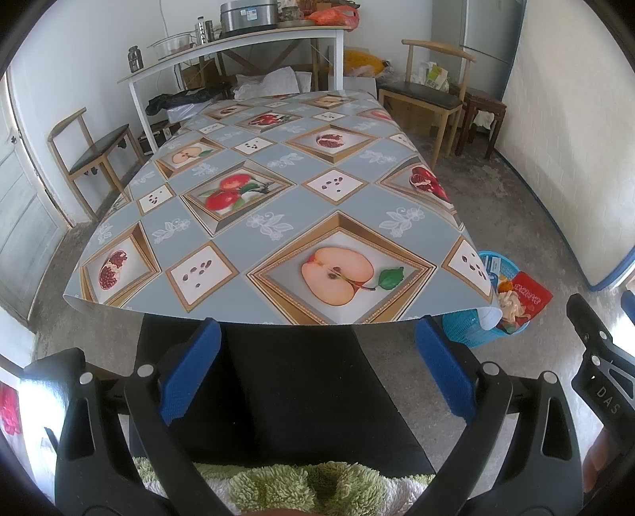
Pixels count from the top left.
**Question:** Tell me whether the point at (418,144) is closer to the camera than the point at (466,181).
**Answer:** No

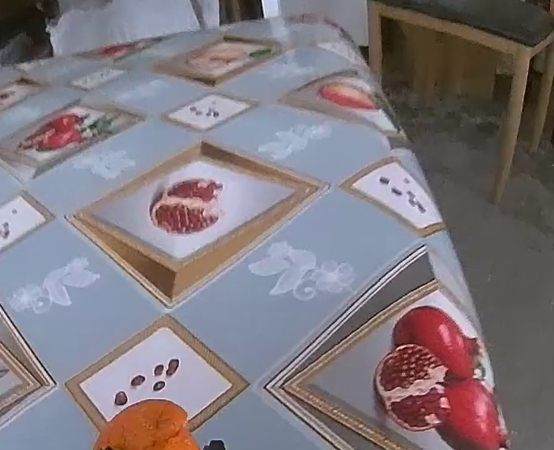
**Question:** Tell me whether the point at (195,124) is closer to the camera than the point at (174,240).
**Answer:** No

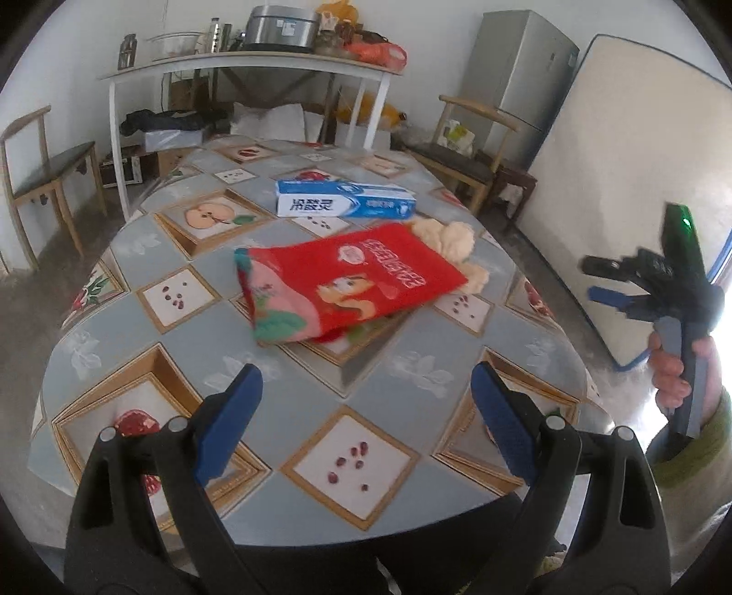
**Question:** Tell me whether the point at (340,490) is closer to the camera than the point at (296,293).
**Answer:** Yes

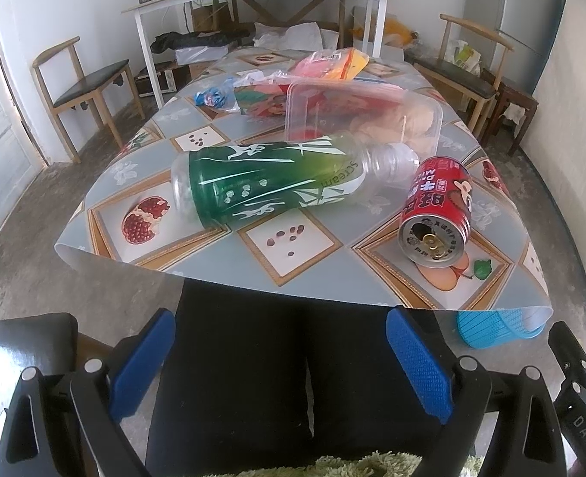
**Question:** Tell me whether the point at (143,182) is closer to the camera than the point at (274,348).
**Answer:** No

